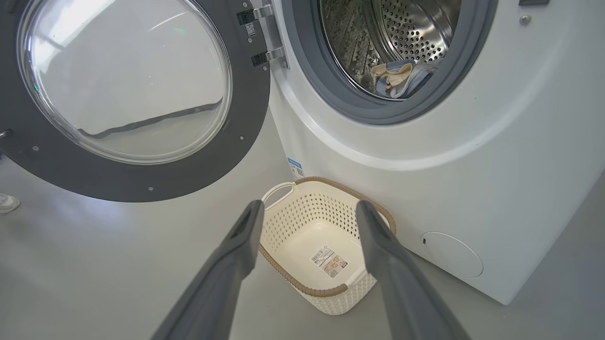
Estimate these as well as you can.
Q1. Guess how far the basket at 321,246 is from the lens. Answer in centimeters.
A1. 55.1

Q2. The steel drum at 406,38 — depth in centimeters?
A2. 56.6

